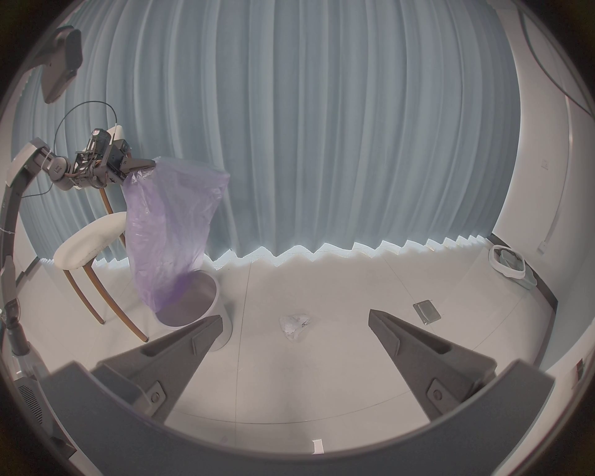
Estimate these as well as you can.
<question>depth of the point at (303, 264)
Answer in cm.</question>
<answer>That's 82.6 centimeters.</answer>
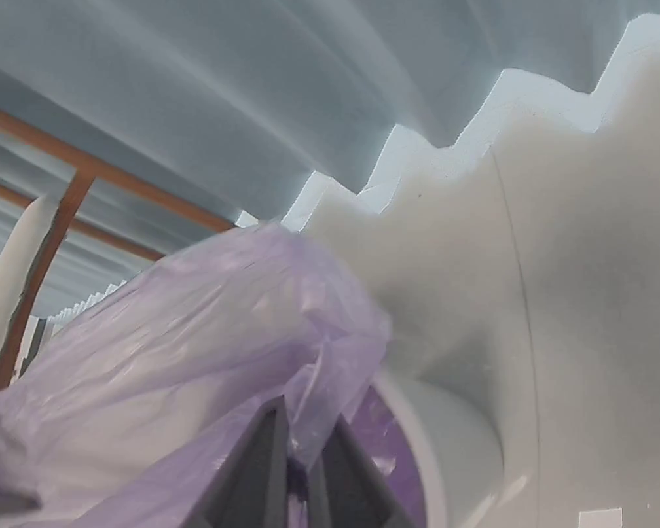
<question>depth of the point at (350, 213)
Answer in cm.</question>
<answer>That's 58.0 centimeters.</answer>
